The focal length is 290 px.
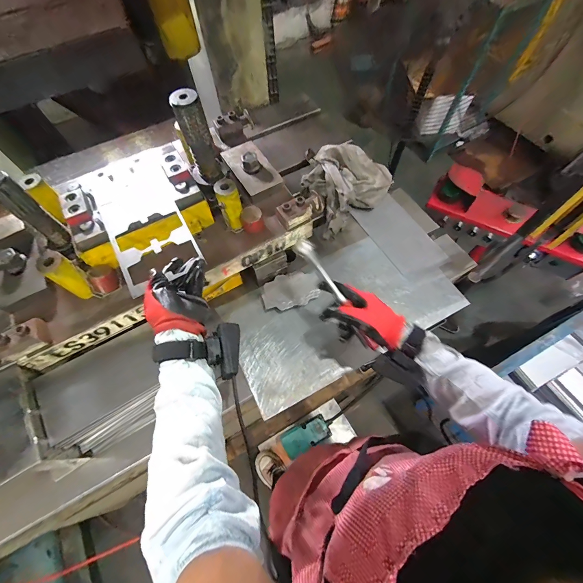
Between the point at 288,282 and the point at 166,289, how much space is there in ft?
1.001

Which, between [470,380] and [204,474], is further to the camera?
[470,380]

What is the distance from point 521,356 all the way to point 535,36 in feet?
6.676

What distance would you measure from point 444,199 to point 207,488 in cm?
115.0

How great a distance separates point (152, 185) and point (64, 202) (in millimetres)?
150

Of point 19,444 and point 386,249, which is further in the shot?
point 386,249

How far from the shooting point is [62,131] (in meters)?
2.004

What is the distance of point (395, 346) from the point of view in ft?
1.468

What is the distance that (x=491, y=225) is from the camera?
1.062 meters

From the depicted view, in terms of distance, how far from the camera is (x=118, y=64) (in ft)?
1.149

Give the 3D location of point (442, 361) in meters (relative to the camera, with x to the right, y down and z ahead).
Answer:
(0.216, 0.100, 0.422)

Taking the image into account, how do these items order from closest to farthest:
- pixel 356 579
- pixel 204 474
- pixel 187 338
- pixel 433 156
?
1. pixel 356 579
2. pixel 204 474
3. pixel 187 338
4. pixel 433 156

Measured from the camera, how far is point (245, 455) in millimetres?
1218

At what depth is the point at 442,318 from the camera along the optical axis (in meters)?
0.630

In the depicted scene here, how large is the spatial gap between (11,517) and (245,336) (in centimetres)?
53.0

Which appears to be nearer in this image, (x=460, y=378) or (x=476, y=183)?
(x=460, y=378)

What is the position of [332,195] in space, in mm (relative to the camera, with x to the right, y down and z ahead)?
(107, -250, 767)

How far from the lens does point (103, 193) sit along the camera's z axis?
20.64 inches

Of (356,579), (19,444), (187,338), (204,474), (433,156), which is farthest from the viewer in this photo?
(433,156)

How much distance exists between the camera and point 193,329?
0.385 meters

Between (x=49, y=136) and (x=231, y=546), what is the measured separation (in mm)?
2359

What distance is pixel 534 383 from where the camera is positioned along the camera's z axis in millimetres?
1171

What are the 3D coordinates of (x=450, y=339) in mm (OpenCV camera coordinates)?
(876, 265, 1623)
